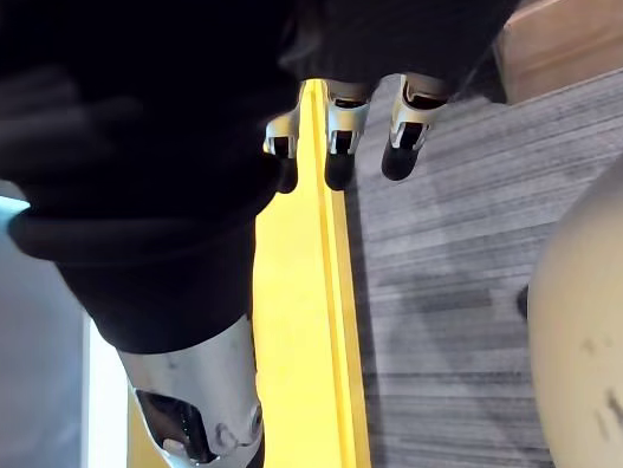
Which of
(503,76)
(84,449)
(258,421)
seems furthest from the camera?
(84,449)

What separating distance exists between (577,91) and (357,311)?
0.482m

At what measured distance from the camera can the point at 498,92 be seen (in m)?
0.647

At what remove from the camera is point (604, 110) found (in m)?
0.567

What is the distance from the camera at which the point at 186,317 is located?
62mm

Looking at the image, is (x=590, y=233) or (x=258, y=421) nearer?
(x=258, y=421)

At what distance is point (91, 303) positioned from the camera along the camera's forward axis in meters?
0.061

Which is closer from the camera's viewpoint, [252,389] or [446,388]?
[252,389]

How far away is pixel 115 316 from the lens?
0.060 meters

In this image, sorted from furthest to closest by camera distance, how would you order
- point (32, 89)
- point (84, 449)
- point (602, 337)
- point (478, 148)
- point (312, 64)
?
point (84, 449) → point (478, 148) → point (602, 337) → point (312, 64) → point (32, 89)

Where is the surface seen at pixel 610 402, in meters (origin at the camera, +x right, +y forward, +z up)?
(0.087, 0.106, -0.049)

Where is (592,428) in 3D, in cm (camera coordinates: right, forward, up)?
(8.6, 11.1, -6.0)

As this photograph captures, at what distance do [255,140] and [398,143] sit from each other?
0.112 metres

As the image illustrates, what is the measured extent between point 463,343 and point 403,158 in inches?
20.00

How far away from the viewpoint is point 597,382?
0.111 m

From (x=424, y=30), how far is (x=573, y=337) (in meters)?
0.111

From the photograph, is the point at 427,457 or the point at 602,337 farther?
the point at 427,457

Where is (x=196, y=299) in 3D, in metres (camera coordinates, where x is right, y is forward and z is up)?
(-0.020, 0.062, -0.012)

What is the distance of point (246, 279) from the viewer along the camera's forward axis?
0.233 ft

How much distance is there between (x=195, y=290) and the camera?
0.200 ft

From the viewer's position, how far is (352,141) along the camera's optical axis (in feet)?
0.545

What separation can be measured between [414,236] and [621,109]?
33.0cm

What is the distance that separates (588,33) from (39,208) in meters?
0.599
